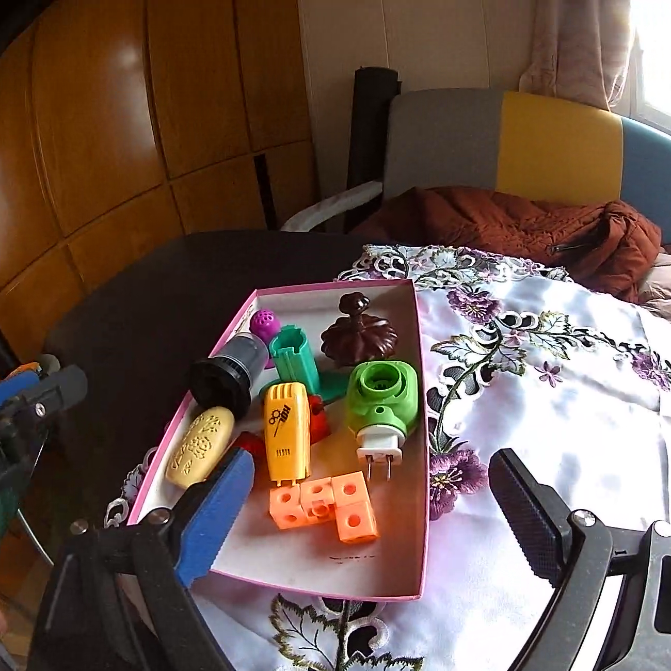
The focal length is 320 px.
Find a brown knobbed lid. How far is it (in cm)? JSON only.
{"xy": [357, 333], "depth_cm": 25.7}
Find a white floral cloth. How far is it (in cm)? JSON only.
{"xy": [579, 387], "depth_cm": 24.4}
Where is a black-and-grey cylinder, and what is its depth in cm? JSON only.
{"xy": [223, 380], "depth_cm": 22.5}
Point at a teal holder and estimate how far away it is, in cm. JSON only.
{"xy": [296, 359], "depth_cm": 21.9}
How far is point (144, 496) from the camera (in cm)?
16.5
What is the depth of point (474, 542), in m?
0.163
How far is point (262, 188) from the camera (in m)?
1.098
